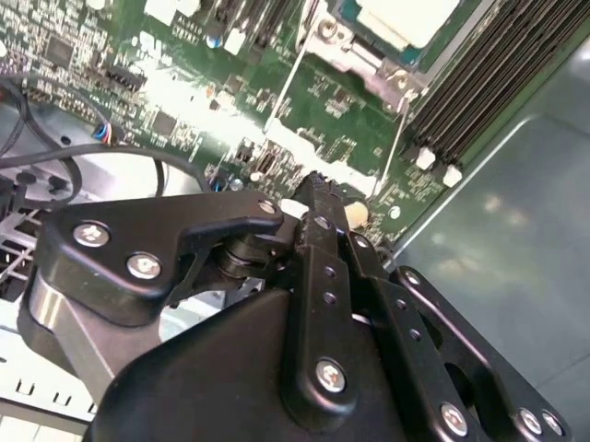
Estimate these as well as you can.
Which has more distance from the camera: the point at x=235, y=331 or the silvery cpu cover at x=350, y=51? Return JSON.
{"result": "silvery cpu cover at x=350, y=51"}

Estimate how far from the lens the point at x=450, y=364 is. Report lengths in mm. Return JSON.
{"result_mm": 101}

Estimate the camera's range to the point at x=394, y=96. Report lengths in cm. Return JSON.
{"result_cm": 18.6}

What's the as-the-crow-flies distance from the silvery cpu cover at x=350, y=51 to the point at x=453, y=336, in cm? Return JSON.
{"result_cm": 13.7}

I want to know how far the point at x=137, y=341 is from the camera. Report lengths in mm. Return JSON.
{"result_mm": 66}

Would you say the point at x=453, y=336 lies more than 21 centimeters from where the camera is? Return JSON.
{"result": false}

